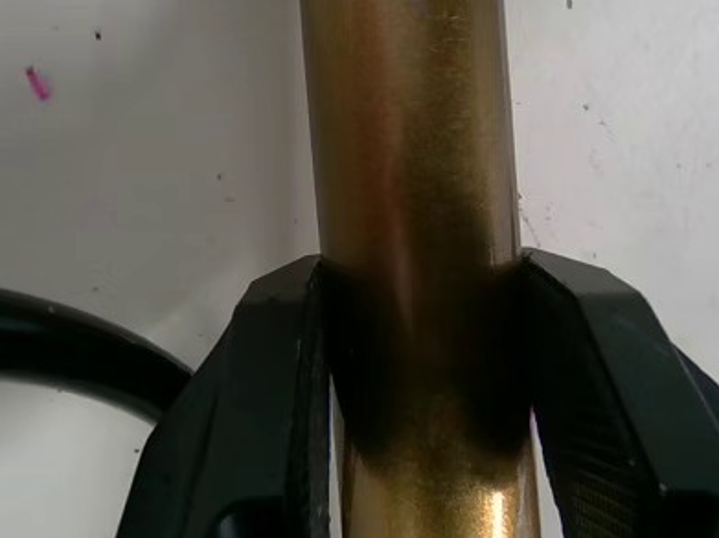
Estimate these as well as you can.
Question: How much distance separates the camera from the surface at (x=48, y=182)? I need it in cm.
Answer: About 9.8 cm

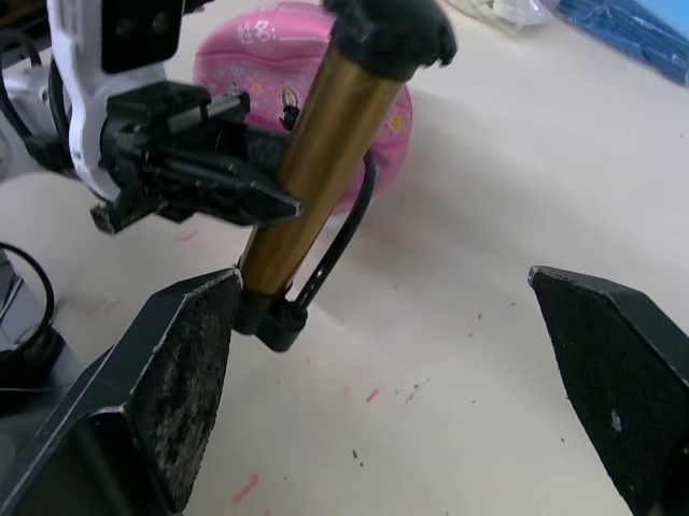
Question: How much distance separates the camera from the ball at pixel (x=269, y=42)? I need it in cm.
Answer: About 30.2 cm

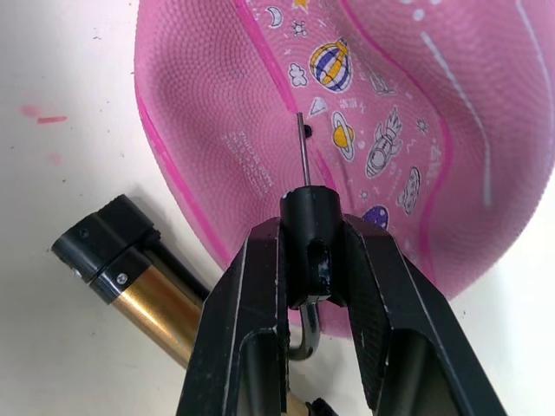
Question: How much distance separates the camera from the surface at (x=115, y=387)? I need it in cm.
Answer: About 18.3 cm

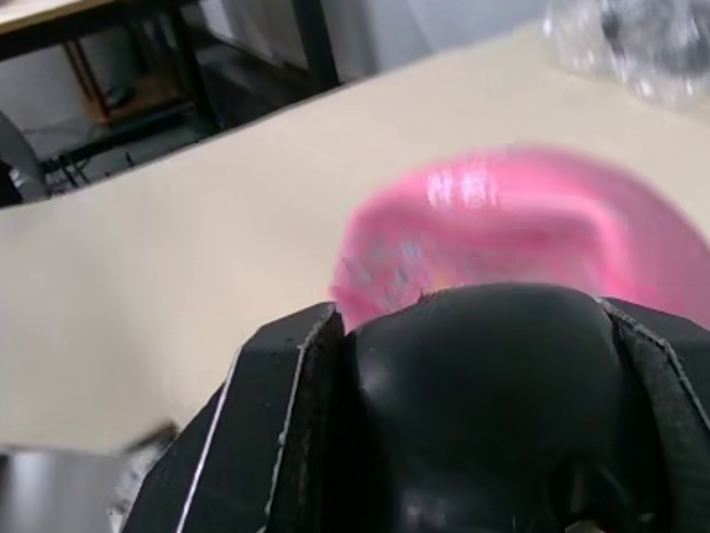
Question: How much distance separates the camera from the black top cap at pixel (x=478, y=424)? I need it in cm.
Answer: About 7.1 cm

